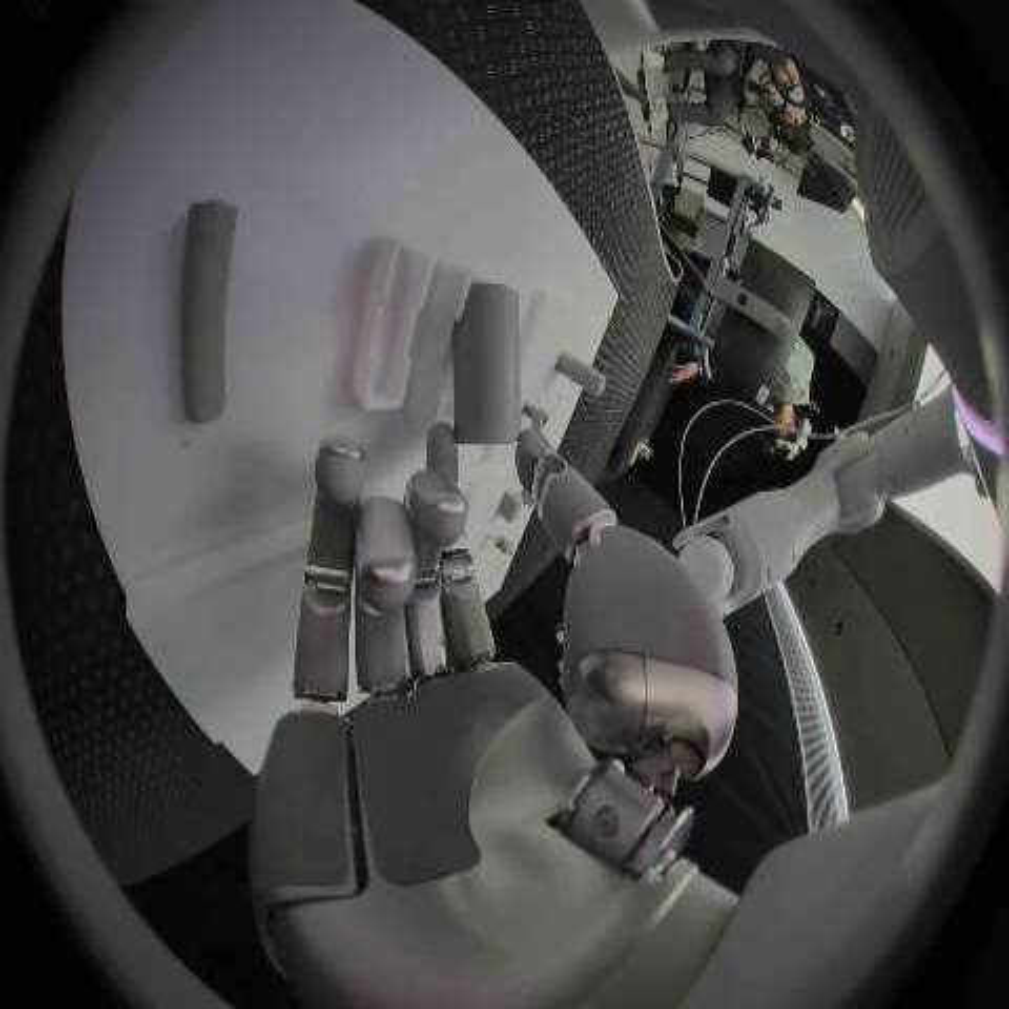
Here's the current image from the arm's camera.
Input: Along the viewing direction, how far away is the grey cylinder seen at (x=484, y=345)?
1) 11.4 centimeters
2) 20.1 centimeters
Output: 1
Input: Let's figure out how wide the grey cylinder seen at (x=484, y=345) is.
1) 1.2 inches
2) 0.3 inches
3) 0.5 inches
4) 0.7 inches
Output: 1
